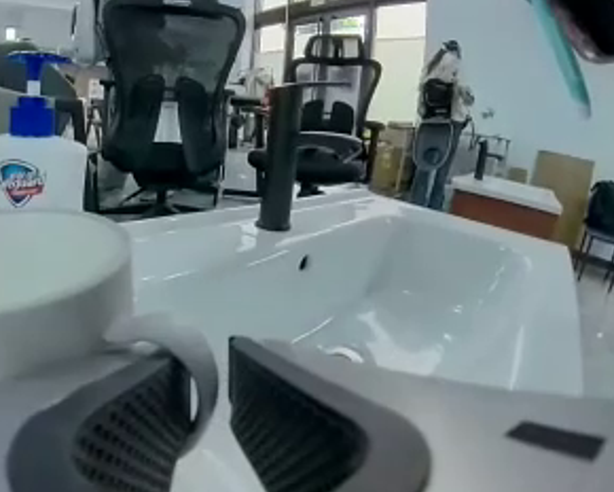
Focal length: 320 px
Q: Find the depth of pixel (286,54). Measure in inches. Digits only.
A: 191.1
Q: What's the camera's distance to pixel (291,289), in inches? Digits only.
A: 15.6
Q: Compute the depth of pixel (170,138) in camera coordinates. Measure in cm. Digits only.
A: 104.2
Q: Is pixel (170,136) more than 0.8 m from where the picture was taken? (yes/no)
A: yes
